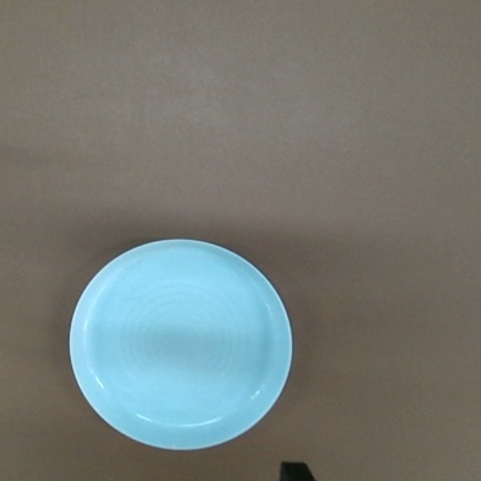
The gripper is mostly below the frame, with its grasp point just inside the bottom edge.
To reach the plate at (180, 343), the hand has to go right.
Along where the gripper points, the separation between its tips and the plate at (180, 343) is 11 in.
